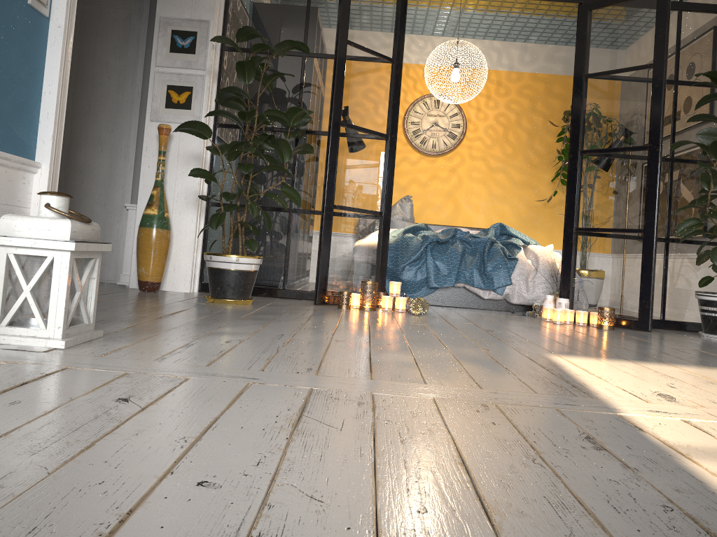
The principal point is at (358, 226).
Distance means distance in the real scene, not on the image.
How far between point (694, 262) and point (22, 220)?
4274 mm

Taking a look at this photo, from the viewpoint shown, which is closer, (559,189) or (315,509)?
(315,509)

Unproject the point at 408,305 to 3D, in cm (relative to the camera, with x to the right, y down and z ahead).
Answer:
(32, 52, 401)

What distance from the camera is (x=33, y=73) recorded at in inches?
86.9

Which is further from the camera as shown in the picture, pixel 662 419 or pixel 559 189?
pixel 559 189

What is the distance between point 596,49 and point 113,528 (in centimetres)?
449

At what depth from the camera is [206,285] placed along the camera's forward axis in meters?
4.45

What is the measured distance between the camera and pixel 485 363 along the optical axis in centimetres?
222

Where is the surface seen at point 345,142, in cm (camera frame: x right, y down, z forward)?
(-9, -56, 414)

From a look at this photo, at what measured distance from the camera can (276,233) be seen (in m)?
4.47

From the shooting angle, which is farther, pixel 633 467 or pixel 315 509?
pixel 633 467

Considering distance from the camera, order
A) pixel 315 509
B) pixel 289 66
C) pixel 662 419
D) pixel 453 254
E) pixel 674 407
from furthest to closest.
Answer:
pixel 453 254 → pixel 289 66 → pixel 674 407 → pixel 662 419 → pixel 315 509

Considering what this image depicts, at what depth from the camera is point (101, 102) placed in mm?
4759

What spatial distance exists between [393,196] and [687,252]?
3.38 metres

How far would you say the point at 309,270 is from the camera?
14.6 ft

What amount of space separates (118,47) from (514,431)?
176 inches

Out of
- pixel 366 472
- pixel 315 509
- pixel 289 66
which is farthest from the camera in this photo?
pixel 289 66

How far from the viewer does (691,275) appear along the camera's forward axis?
4424 mm

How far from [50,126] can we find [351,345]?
1.39 metres

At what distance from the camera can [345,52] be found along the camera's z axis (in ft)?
13.5

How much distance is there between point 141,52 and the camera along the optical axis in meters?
4.69

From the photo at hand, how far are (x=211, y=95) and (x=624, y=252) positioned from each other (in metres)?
3.06

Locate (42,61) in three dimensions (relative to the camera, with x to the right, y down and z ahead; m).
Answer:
(-1.15, -0.60, 2.26)
